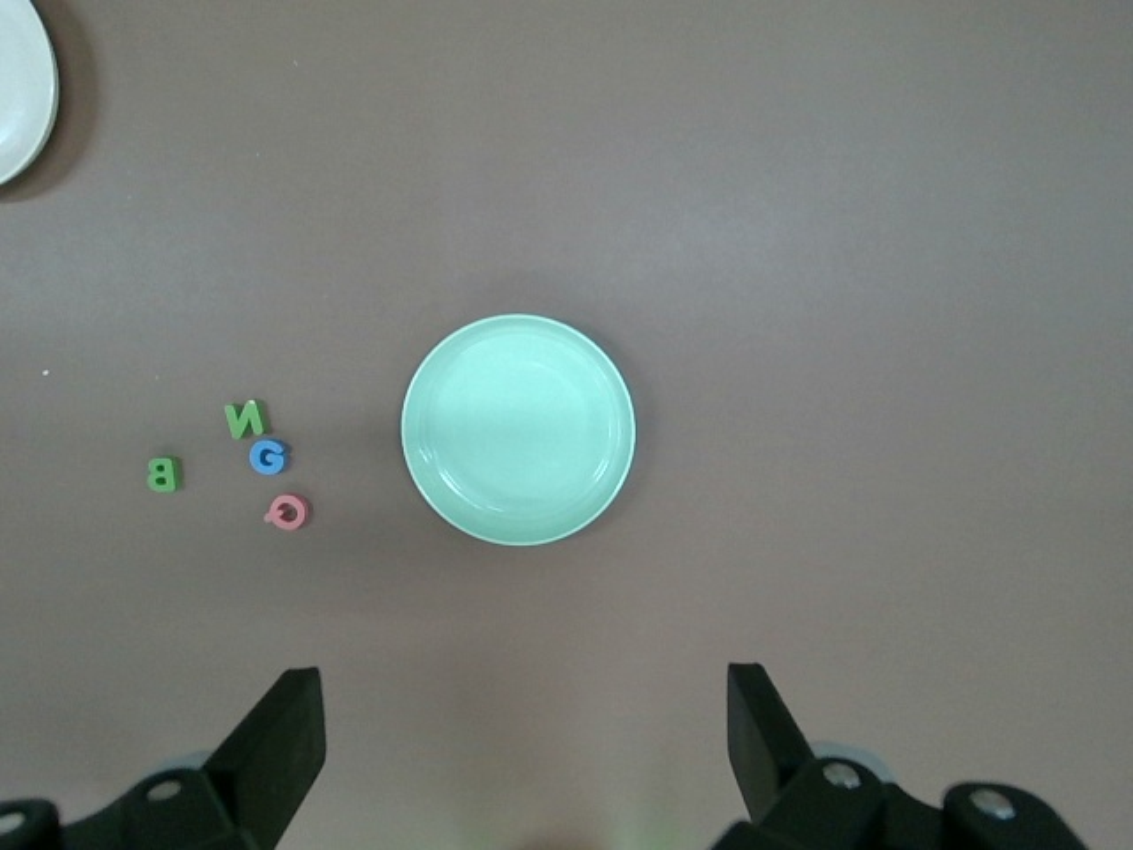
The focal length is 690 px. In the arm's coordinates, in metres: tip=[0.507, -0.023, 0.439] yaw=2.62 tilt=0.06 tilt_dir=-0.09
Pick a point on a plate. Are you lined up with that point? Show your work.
Plate: at (517, 415)
Spot straight below the gripper: (578, 426)
Gap right in the image ≈ -0.053 m
Gap up in the image ≈ 0.011 m
Image right, in the arm's axes = (cos(yaw), sin(yaw)) = (cos(2.62), sin(2.62)) = (-0.867, 0.498)
Image up, in the arm's axes = (-sin(yaw), cos(yaw)) = (-0.498, -0.867)
Move = gap right × image right + gap up × image up = -0.053 × (-0.867, 0.498) + 0.011 × (-0.498, -0.867) = (0.040, -0.036) m
Target = tip + move = (0.507, -0.023) + (0.040, -0.036) = (0.547, -0.059) m
Length of the move = √(0.040² + (-0.036)²) = 0.054 m
Lined up (within 0.02 m)? 0.054 ≥ 0.02, so no
